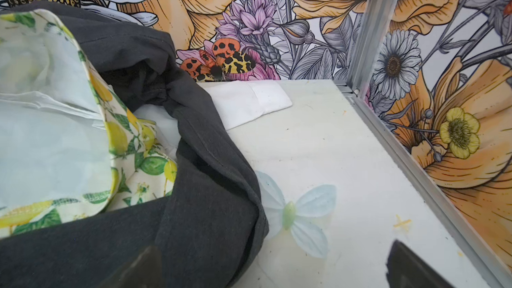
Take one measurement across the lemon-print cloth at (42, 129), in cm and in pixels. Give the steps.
Actual size ~ 12.9 cm
Endpoints: (11, 13), (67, 221)
Size in the image = sqrt((67 - 11)**2 + (221 - 13)**2) = 215 px
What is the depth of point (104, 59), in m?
0.249
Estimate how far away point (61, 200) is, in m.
0.149
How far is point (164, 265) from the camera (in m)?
0.084
